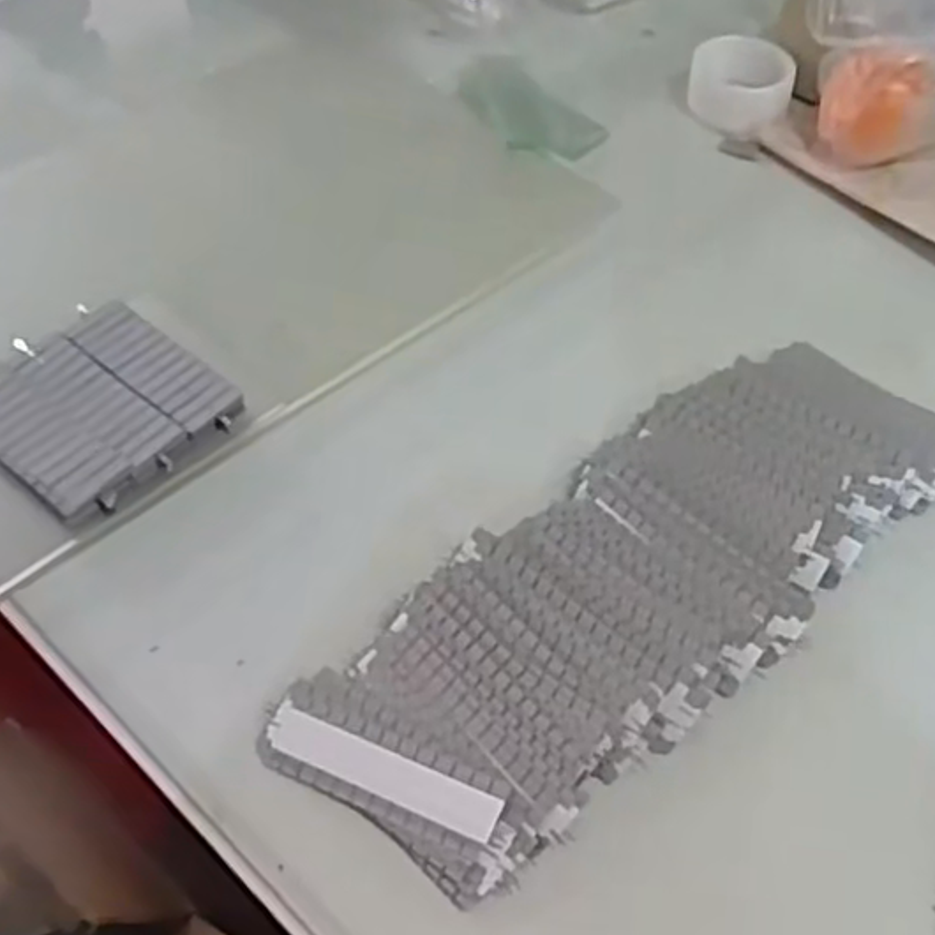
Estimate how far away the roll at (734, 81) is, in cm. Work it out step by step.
Edges: (686, 88), (793, 88)
Actual size: about 9.2 cm
Size in the image = 793 - 686 = 107 px
Focal length: about 1040 px
Distance from the camera = focal length * actual size / size in the image = 1040 * 9.2 / 107 = 89.4 cm
